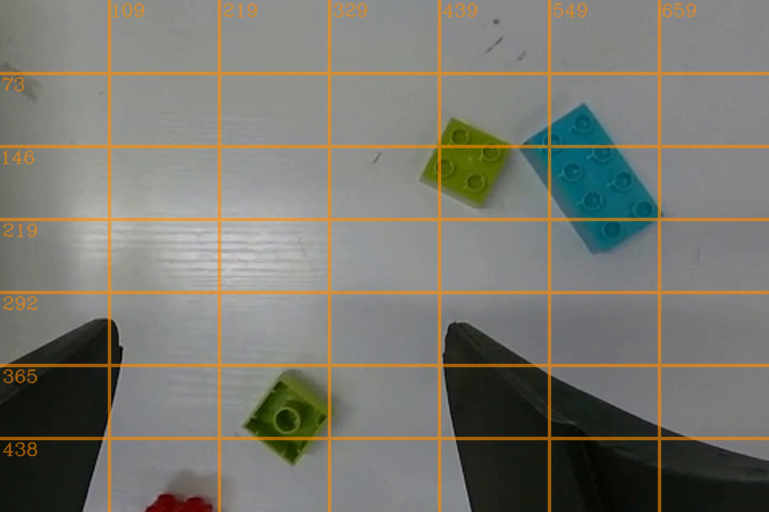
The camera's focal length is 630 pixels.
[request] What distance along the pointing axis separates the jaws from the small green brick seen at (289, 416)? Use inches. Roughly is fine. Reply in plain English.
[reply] 2 inches ahead.
